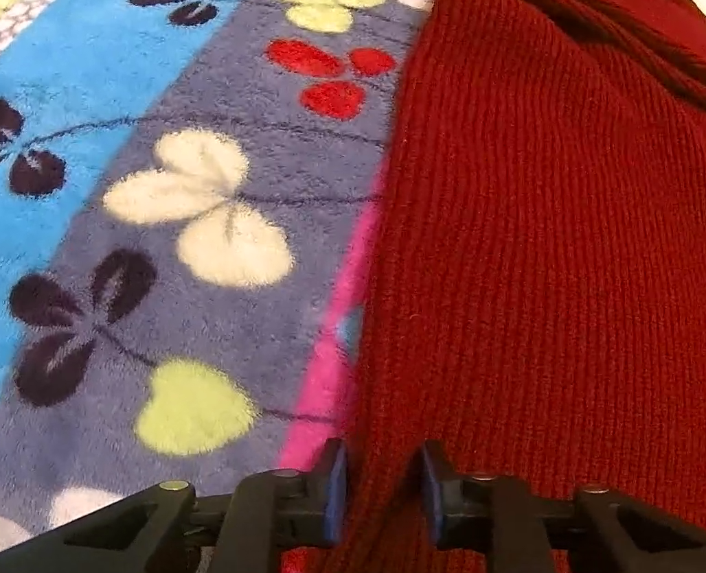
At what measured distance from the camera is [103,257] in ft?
0.569

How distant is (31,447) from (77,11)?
0.228m

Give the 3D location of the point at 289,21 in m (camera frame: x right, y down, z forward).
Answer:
(-0.036, -0.144, 0.250)

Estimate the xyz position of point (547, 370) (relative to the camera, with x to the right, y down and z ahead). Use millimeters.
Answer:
(74, 32, 185)

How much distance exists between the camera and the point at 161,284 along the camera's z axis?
17.4 centimetres

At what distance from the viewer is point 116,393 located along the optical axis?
0.515 ft

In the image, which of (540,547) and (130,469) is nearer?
(540,547)

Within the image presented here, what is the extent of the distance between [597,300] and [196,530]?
0.185 meters

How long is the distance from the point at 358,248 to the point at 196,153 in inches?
3.07

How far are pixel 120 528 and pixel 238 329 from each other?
0.333 feet

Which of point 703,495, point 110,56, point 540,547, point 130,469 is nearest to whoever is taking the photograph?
point 540,547

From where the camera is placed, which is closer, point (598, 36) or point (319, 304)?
point (319, 304)

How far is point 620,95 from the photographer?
0.268m

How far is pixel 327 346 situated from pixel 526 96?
17.3cm

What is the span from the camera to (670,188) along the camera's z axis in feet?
0.820

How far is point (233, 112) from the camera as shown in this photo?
21.3 cm

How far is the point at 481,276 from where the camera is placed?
19.5 centimetres

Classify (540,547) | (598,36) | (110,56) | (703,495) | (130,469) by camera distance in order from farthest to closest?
1. (598,36)
2. (110,56)
3. (703,495)
4. (130,469)
5. (540,547)

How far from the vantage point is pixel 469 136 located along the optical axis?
0.225 meters

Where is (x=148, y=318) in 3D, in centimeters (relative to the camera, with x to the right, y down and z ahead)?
(-7.2, 1.0, 16.9)

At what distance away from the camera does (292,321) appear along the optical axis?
7.08 inches

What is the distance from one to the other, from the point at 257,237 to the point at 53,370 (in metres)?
0.089

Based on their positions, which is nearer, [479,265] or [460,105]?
[479,265]
